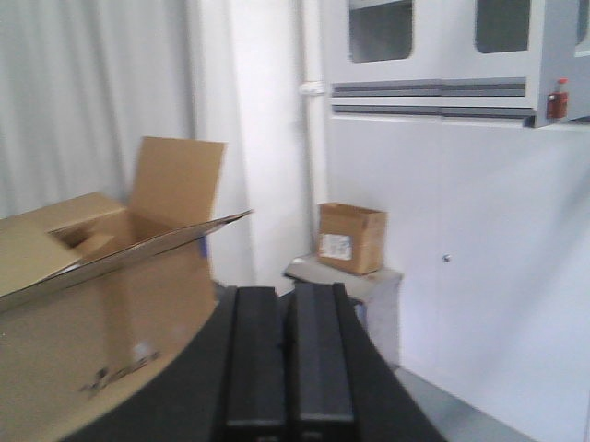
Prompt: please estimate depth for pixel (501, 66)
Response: 1067 mm

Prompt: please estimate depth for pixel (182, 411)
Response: 69 mm

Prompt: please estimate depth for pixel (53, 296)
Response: 841 mm

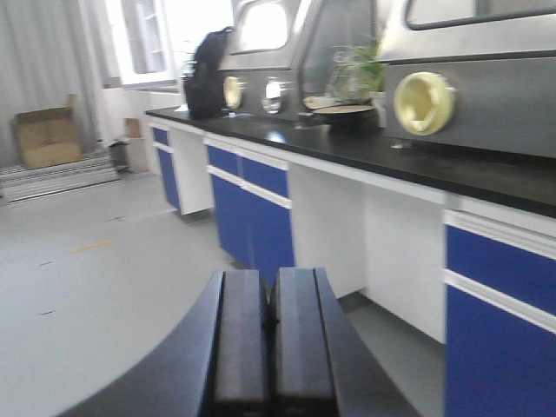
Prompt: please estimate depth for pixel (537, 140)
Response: 855 mm

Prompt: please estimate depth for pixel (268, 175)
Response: 1610 mm

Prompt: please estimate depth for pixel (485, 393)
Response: 940 mm

